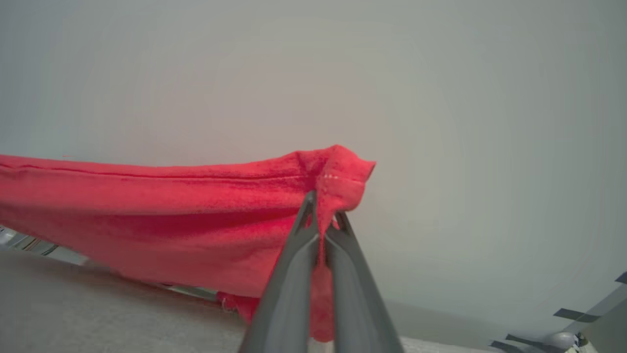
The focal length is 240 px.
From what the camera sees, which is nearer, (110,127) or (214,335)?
(214,335)

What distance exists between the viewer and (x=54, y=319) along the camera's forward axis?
0.187 m

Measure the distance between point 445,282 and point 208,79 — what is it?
0.411 meters

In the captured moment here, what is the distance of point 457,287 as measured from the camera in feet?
1.130

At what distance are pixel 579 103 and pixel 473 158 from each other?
0.097m

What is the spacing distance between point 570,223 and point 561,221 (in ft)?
0.035

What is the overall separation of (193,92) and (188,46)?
0.049 metres

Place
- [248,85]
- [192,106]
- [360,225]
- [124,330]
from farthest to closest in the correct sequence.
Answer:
[360,225] → [192,106] → [248,85] → [124,330]

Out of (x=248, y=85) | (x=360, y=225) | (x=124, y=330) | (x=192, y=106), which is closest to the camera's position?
(x=124, y=330)

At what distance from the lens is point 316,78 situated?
238mm

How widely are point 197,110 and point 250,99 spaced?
0.074 m

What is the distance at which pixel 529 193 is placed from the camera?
253 millimetres

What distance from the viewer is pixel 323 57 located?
0.227 m

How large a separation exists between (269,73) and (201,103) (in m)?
0.096

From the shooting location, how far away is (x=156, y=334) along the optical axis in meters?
0.196

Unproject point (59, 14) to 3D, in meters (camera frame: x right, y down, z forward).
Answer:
(-0.292, -0.186, 0.257)

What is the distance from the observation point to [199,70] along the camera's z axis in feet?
0.849

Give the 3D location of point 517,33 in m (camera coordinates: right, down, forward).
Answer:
(0.168, -0.116, 0.187)

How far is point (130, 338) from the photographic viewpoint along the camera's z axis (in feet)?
0.616

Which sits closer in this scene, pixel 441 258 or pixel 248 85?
pixel 248 85

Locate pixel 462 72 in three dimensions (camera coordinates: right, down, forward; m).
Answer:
(0.134, -0.091, 0.210)

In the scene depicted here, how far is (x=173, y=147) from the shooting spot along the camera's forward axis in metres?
0.338

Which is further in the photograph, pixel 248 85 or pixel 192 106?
pixel 192 106
